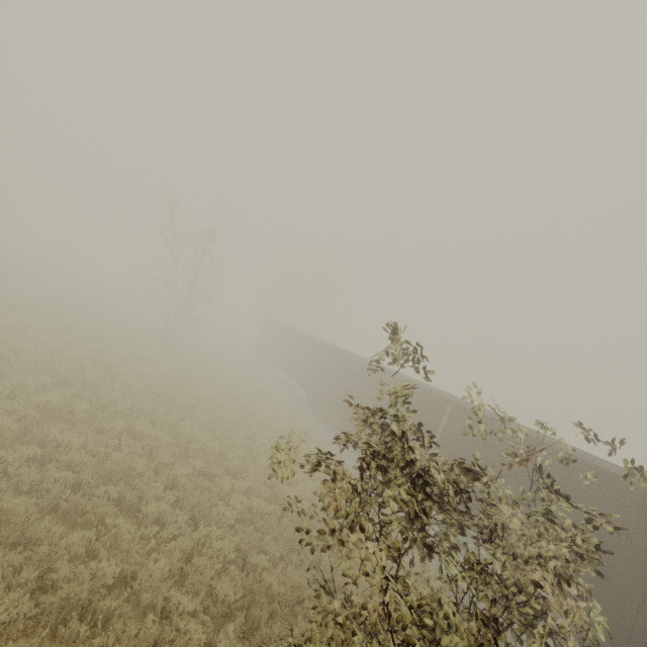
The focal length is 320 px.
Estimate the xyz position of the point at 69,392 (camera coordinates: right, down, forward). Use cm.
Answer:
(-820, 223, 1044)

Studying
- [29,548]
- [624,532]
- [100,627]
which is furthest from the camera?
[624,532]

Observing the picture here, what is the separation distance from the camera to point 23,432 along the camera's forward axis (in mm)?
7914

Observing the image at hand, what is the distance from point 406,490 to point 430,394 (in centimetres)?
1209

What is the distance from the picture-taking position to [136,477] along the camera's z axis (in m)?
8.60

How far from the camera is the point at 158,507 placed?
758 centimetres

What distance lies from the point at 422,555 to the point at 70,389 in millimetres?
11359

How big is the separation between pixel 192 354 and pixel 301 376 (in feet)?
28.2

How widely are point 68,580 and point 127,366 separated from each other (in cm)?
1198

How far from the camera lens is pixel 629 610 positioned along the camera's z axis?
745cm

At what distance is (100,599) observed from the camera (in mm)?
5340

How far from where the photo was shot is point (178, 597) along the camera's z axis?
552 centimetres

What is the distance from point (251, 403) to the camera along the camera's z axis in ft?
63.4

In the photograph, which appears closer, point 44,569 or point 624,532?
point 44,569

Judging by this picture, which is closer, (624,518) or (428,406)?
(624,518)

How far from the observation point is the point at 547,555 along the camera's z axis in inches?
137

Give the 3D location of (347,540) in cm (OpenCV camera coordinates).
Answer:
(28, 256, 383)

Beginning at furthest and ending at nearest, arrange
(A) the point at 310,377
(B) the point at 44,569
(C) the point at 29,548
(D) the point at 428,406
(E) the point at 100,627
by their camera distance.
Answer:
(A) the point at 310,377
(D) the point at 428,406
(C) the point at 29,548
(B) the point at 44,569
(E) the point at 100,627

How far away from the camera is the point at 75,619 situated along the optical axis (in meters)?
4.69

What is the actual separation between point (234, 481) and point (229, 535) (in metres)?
2.18

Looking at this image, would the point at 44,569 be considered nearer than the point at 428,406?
Yes
